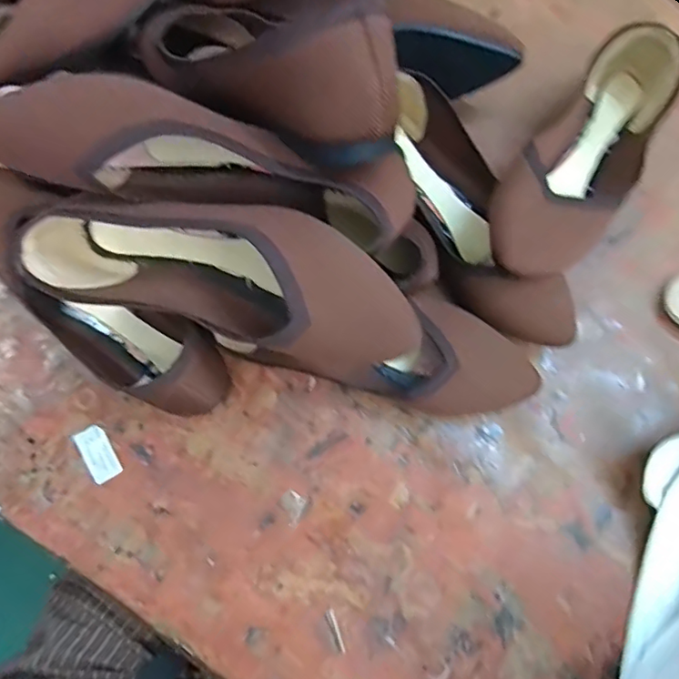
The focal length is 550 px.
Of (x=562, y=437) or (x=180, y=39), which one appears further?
(x=562, y=437)

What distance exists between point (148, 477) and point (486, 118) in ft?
1.29

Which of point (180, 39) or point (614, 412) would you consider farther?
point (614, 412)

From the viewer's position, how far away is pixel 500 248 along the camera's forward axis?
378 millimetres

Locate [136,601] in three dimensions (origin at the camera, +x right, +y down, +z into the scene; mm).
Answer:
(-139, 180, 383)

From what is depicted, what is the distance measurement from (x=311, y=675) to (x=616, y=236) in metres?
0.40

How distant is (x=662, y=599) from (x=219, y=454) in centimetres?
32.6

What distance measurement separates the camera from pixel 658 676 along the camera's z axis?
35.4cm

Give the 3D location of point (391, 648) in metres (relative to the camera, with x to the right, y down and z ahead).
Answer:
(0.036, 0.211, 0.376)

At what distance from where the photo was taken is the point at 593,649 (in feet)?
1.23

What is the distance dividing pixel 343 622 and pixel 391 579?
0.04 m

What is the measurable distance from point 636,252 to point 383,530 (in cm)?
29.6

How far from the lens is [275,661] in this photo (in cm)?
37.5

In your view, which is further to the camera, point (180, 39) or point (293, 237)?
point (180, 39)

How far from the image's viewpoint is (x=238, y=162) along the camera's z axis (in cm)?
35.4

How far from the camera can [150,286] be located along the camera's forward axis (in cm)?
35.7

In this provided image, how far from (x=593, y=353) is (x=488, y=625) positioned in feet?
0.70

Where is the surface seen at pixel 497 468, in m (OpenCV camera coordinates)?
(0.116, 0.095, 0.402)

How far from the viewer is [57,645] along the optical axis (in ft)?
1.45

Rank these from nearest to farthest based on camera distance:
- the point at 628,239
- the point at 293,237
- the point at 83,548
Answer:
the point at 293,237, the point at 83,548, the point at 628,239

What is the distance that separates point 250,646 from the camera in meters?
0.38

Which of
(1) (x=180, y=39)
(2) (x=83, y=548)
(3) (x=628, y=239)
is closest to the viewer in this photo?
(1) (x=180, y=39)

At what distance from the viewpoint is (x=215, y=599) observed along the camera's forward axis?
38.2cm
